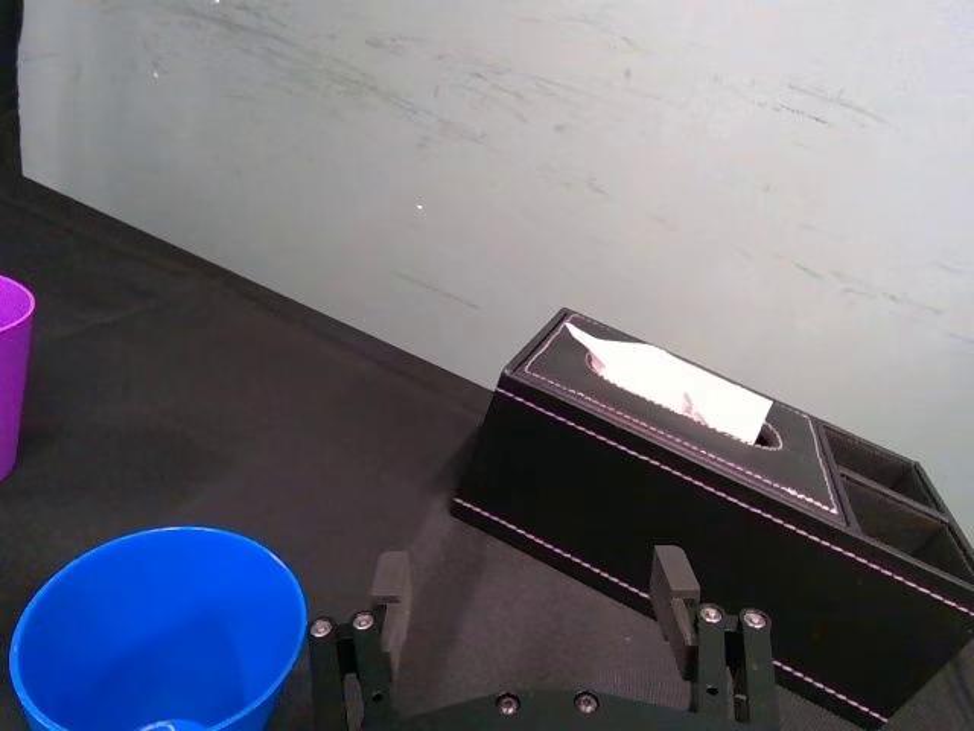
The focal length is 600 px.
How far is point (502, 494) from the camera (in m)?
0.318
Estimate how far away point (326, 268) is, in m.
0.788
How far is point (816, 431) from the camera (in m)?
0.351
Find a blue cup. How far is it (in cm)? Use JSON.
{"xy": [168, 631], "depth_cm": 17.8}
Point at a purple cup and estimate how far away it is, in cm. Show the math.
Pixel: (15, 296)
Edges: (17, 282), (17, 445)
Span in pixels = 445 - 282 = 163 px
Real span ≈ 7.4 cm
Depth = focal length * real span / span in pixels = 600 * 7.4 / 163 = 27.2 cm
